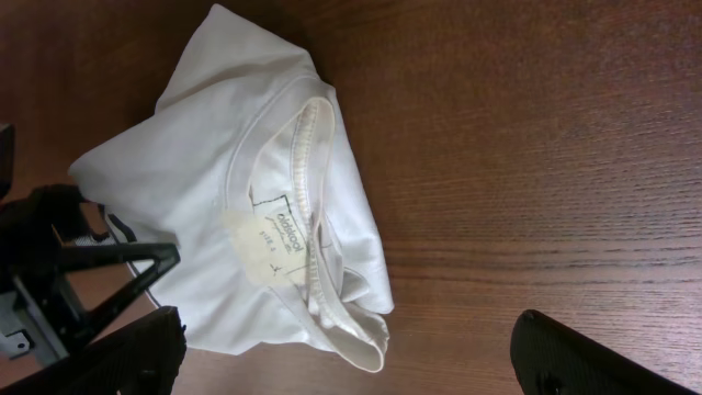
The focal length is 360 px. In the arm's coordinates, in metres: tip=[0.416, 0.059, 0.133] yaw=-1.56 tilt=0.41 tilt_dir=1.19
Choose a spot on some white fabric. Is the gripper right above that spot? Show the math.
White fabric: pixel (235, 164)
Going straight down, the gripper lands at: (433, 194)
Error right in the picture ≈ -0.113 m
Error up in the picture ≈ 0.019 m
Picture right, in the arm's axes = (cos(yaw), sin(yaw)) = (cos(-1.56), sin(-1.56)) = (0.011, -1.000)
Picture up, in the arm's axes = (-sin(yaw), cos(yaw)) = (1.000, 0.011)
Move = error right × picture right + error up × picture up = -0.113 × (0.011, -1.000) + 0.019 × (1.000, 0.011) = (0.018, 0.113) m
Target = tip + move = (0.416, 0.059) + (0.018, 0.113) = (0.434, 0.172) m
Length of the move = √(0.018² + 0.113²) = 0.114 m
Lined up (within 0.02 m)? 0.114 ≥ 0.02, so no
